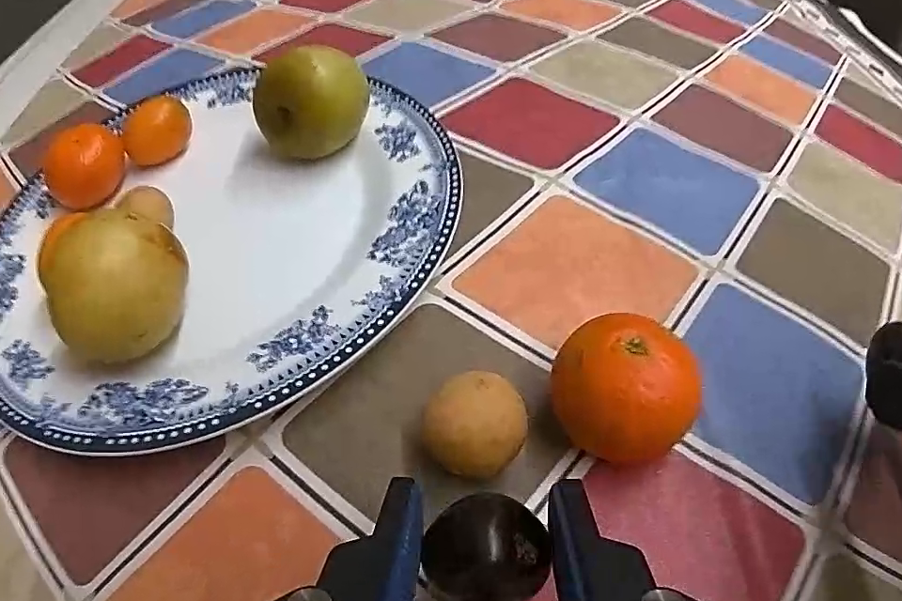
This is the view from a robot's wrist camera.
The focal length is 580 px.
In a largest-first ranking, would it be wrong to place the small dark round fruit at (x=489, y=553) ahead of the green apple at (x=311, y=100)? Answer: Yes
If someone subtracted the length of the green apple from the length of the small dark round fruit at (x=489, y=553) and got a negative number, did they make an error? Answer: No
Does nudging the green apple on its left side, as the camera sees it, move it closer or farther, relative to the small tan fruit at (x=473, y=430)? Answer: Closer
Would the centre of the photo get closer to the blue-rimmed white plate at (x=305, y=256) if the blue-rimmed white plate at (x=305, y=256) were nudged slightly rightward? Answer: Yes
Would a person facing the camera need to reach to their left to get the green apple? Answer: No
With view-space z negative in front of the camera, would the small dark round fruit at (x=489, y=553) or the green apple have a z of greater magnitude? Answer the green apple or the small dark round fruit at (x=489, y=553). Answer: The green apple
